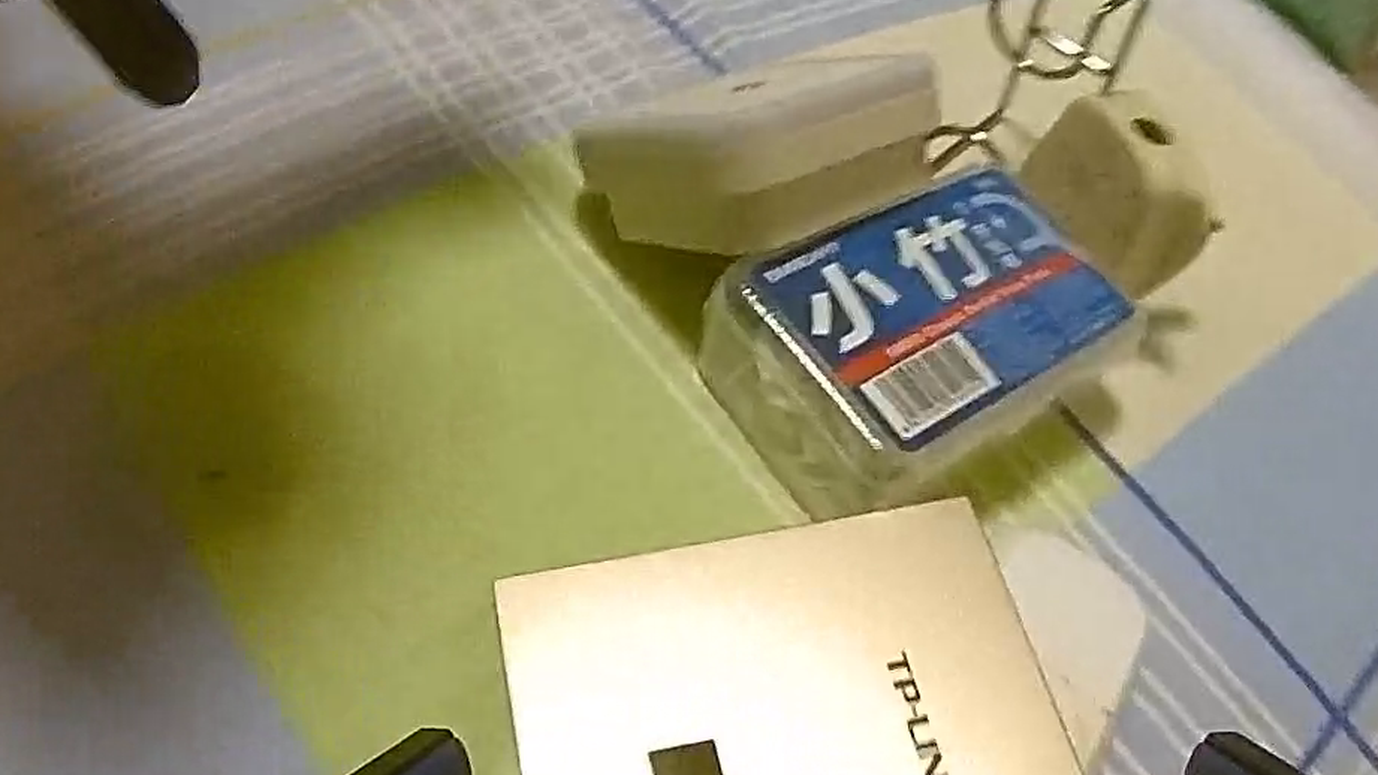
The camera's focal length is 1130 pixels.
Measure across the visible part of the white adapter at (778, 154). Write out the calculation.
Physical size ≈ 7.0 cm
Edge pixels: (605, 198), (941, 114)
Apparent size = √((941 − 605)² + (198 − 114)²) = 346 px
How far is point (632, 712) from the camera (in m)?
0.162
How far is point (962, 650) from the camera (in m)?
0.178
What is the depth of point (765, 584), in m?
0.179
